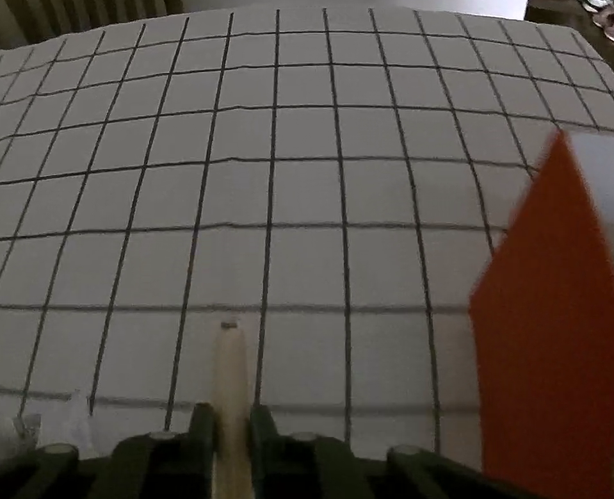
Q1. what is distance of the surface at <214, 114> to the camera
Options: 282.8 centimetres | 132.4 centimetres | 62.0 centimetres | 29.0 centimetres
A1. 29.0 centimetres

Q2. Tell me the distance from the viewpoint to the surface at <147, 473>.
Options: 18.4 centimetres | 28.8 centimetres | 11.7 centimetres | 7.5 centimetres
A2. 7.5 centimetres

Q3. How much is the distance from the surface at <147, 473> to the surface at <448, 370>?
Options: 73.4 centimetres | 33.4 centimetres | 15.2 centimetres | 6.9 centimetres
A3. 15.2 centimetres

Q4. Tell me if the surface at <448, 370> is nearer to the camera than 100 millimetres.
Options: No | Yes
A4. No

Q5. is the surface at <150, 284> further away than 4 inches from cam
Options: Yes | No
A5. Yes

